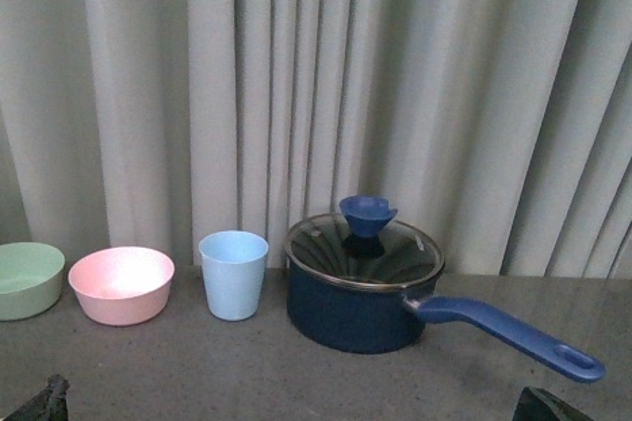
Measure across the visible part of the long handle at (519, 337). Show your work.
True size ≈ 16.5 cm
Edges: (421, 299), (604, 370)
Size in pixels = √((604 - 421)² + (370 - 299)²) = 196 px
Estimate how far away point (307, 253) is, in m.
0.565
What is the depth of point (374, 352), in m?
0.559
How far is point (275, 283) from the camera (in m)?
0.673
